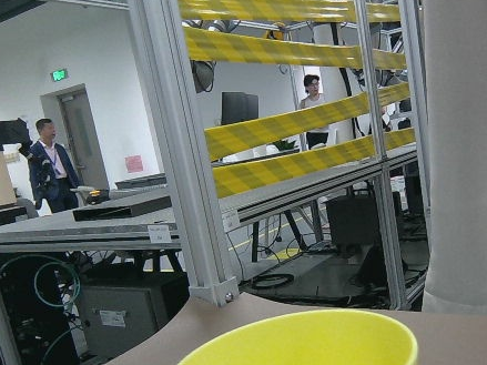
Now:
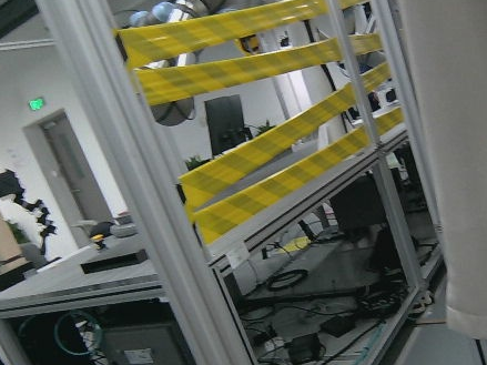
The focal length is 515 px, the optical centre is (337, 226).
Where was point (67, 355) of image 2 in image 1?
[41, 304]
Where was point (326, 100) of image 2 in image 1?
[340, 101]
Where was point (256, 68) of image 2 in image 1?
[279, 52]
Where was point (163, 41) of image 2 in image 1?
[195, 2]
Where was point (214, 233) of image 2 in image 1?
hidden
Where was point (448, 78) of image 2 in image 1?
[460, 63]
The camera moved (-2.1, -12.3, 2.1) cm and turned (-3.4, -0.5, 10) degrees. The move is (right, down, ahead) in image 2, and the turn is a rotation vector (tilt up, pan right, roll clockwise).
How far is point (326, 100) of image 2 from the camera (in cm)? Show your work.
Same point in image 1: (340, 101)
Lens distortion: small
Without the rotation = (340, 101) rotated by (3.4, 0.5, -10) degrees = (320, 69)
Parallax in y = 69 - 100 = -31 px
Pixels from centre = 69 - 226 = -157 px
Depth = (focal length * move down - pixels from centre * move ahead) / parallax = (515 * (-12.3) - (-157) * 2.1) / (-31) = (-6334.5 - (-329.7)) / (-31) = -6004.8 / (-31) = 193.7 cm
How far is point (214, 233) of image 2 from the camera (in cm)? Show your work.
Same point in image 1: hidden, so can't triangulate
Estimated depth ~ 137.0 cm
